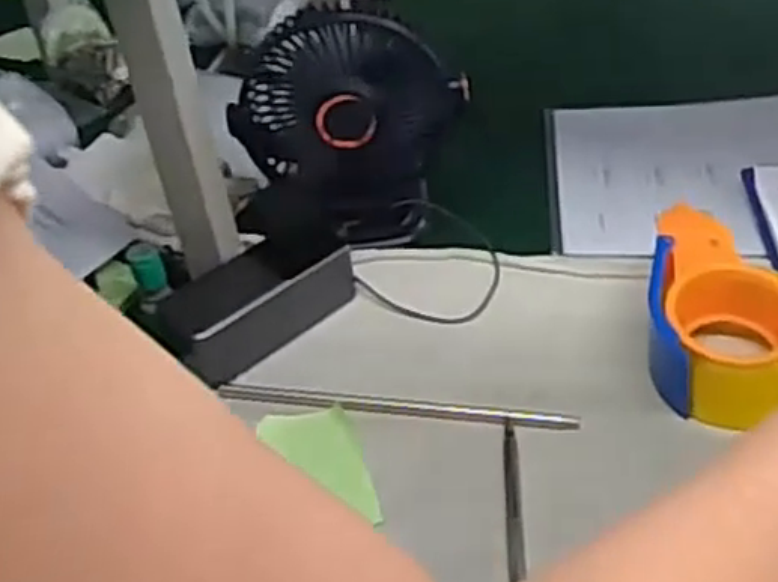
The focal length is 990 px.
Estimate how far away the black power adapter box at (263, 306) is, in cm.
66.8
